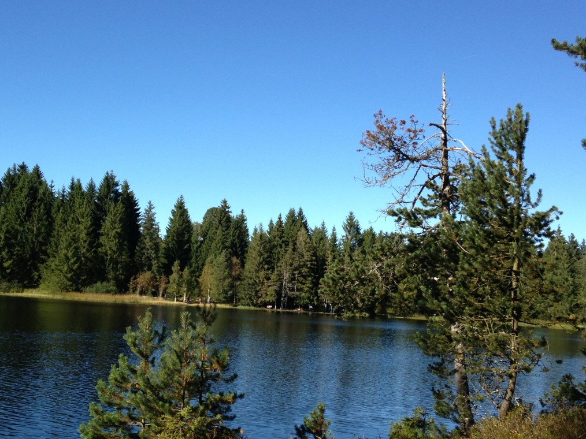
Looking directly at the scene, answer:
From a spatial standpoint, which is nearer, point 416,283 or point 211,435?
point 211,435

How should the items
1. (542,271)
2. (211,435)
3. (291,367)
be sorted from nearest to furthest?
(211,435), (542,271), (291,367)

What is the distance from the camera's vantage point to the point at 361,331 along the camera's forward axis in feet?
182

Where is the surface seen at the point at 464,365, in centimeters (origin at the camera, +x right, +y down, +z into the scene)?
(373, 320, 1253)

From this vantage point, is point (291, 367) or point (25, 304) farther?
point (25, 304)

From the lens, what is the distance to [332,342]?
4371 centimetres

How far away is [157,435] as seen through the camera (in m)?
8.87

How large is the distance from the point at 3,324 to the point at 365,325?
130ft

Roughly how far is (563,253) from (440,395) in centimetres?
501

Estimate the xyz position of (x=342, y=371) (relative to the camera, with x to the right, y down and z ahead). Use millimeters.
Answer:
(2673, 8199, 30279)

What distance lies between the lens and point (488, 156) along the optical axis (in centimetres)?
1291

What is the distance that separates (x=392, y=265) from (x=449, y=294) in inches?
57.0

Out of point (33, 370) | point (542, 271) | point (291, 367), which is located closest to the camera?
point (542, 271)

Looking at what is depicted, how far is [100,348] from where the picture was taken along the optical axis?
31.1 m

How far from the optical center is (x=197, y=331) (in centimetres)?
956

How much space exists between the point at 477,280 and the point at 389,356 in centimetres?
2639

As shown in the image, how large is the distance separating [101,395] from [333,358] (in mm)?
26711

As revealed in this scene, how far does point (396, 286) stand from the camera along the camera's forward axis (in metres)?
13.7

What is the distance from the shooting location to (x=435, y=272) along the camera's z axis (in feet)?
44.7

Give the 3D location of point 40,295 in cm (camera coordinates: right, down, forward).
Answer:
(-3399, 1021, 7353)

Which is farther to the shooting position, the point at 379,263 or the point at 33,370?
the point at 33,370

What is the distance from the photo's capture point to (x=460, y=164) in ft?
46.1

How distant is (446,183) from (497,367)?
4.53 m
